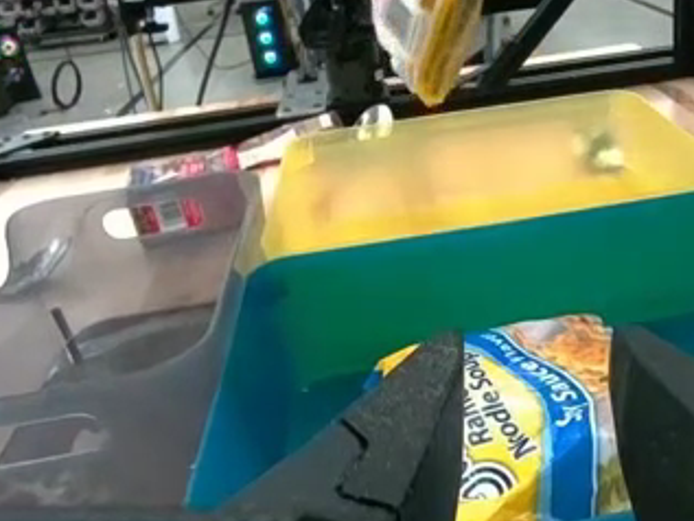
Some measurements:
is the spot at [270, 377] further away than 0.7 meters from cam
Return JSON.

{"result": false}

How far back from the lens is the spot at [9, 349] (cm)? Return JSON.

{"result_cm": 40.0}

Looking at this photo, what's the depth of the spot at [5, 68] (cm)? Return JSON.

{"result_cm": 401.2}

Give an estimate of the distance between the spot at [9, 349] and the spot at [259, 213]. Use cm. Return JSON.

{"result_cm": 14.4}

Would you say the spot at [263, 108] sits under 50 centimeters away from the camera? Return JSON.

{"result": false}

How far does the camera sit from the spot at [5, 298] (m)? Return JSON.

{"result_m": 0.406}

